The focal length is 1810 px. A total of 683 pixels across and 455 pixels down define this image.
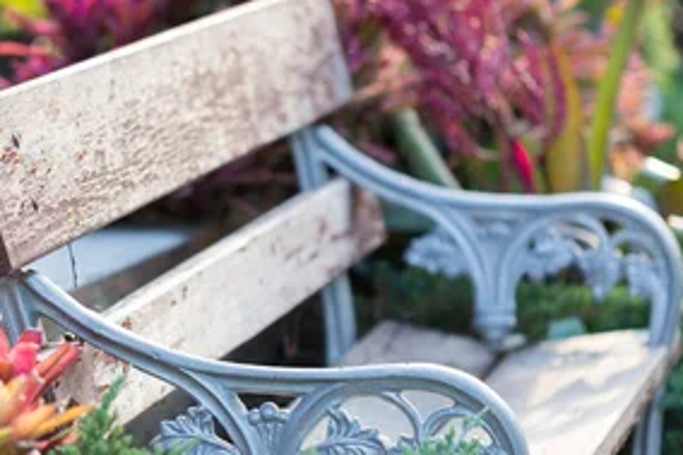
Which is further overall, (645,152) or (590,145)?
(645,152)

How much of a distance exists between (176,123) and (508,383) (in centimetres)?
87

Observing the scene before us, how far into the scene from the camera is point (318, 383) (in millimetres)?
2250

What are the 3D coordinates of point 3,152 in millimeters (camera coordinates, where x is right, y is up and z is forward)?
(-427, 95, 2266)

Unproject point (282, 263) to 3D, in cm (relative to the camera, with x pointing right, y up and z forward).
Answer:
(-10, -6, 319)

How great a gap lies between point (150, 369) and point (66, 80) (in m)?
0.45

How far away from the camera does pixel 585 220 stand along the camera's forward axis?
3507mm

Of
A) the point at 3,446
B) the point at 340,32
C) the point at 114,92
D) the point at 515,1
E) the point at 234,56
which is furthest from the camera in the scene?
the point at 515,1

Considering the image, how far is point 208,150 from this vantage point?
308cm

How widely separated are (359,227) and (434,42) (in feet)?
1.67

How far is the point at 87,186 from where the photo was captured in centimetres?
256

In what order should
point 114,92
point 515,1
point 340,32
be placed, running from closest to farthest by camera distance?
1. point 114,92
2. point 340,32
3. point 515,1

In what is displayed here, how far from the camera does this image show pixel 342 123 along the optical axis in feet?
13.4

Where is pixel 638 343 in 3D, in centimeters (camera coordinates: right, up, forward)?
(58, -23, 361)

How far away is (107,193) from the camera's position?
264 centimetres

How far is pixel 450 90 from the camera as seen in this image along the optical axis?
13.2 feet

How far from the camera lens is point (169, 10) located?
3.90m

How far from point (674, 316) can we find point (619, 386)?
1.16 ft

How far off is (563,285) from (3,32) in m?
4.98

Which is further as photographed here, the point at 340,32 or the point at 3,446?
the point at 340,32

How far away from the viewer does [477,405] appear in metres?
2.24

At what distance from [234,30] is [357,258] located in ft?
2.10
